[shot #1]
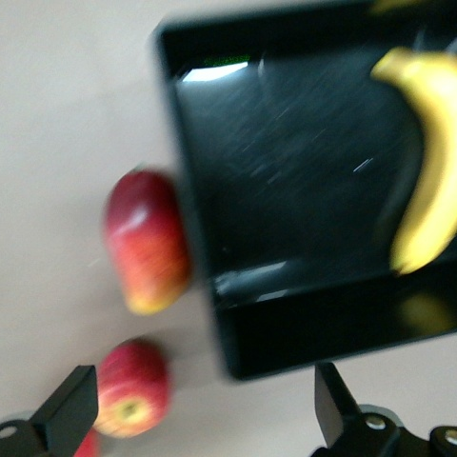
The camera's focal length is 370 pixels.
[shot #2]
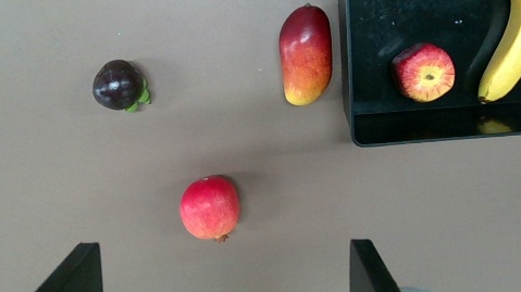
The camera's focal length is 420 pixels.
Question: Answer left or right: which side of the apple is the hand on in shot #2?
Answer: left

